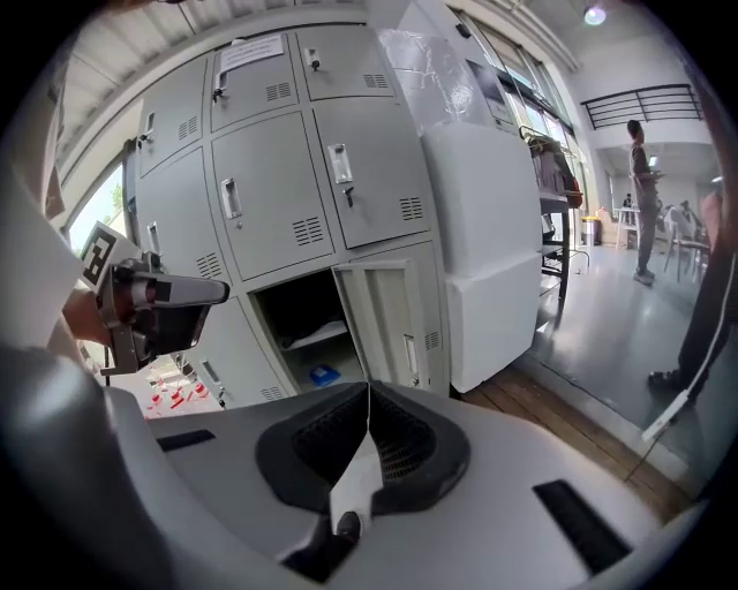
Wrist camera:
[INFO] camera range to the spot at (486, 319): 0.534 m
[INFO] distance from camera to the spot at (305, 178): 0.374 m
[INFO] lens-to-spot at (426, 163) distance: 0.464 m
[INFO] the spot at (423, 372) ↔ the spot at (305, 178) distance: 0.525 m
